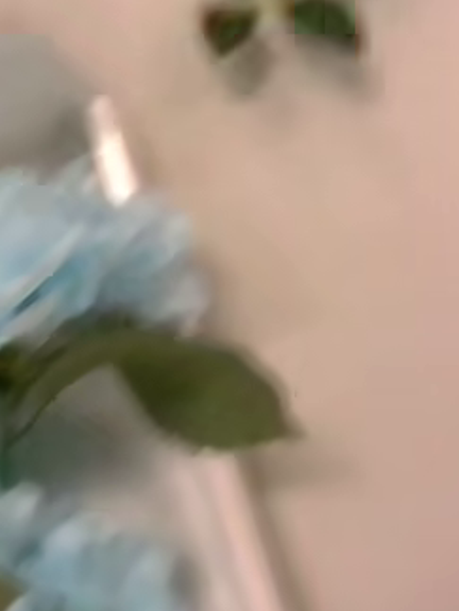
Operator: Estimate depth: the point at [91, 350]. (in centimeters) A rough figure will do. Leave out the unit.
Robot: 28
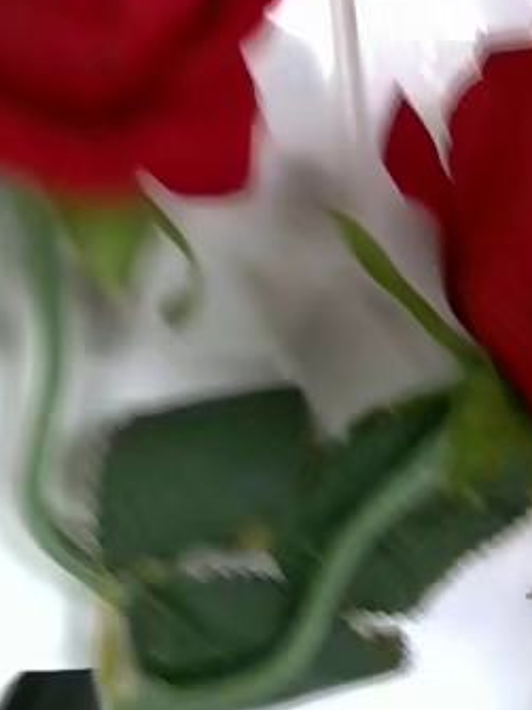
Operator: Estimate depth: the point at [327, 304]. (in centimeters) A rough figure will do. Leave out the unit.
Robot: 16
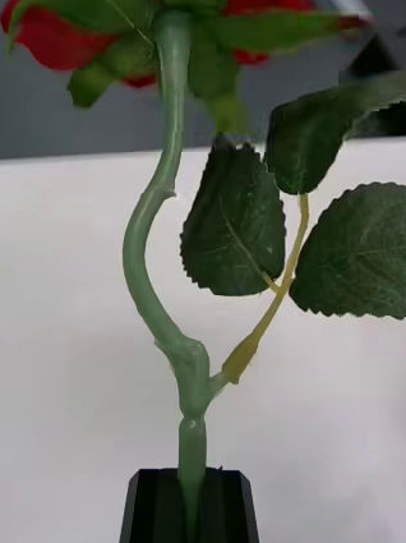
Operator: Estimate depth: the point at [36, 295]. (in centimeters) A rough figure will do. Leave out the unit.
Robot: 31
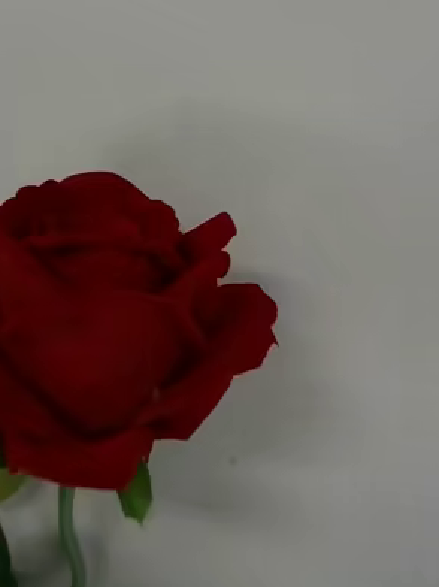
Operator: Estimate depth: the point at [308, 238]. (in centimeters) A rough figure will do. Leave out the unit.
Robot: 18
